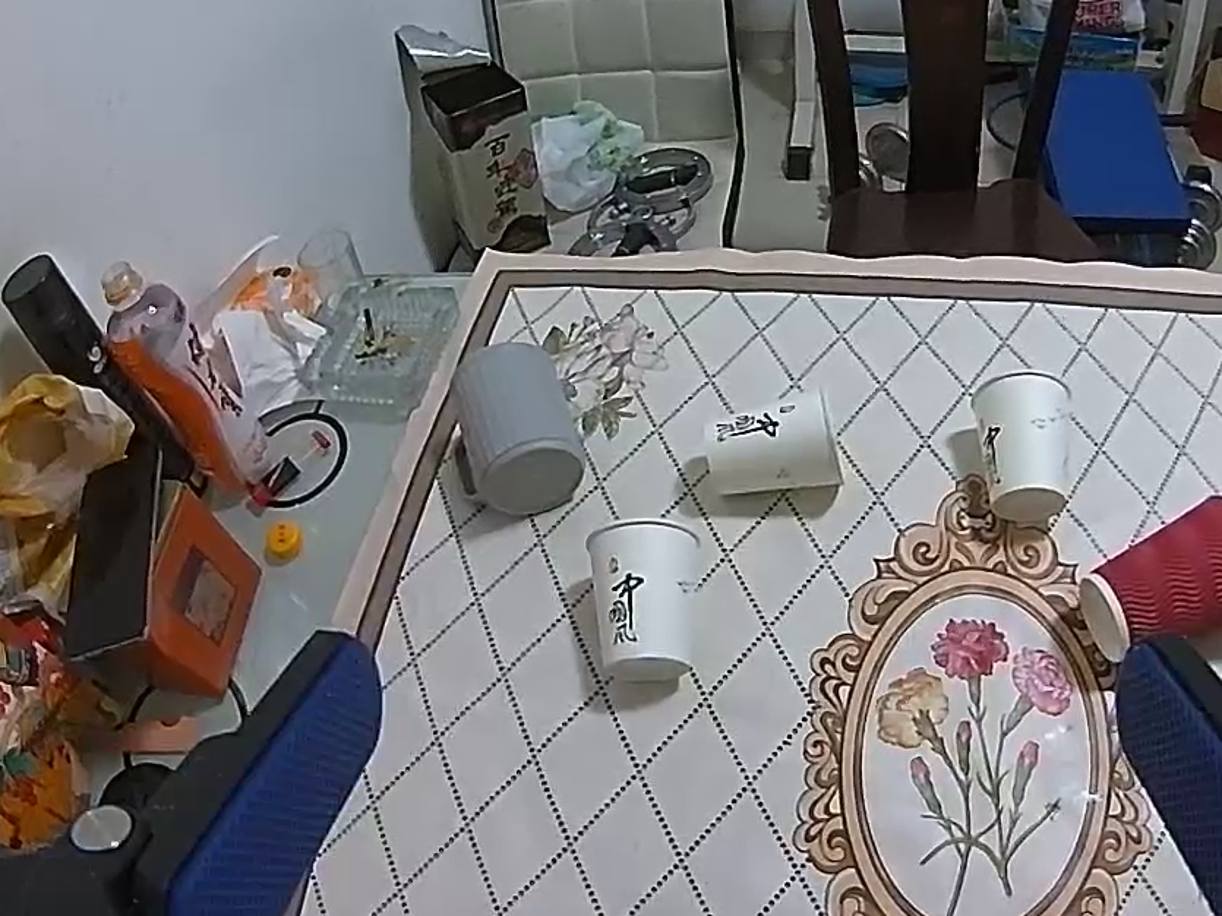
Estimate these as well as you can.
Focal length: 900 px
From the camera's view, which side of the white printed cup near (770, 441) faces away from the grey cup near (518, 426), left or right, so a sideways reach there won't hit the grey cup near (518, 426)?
Right.
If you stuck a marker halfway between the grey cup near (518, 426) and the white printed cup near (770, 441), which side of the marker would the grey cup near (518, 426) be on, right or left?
Left.
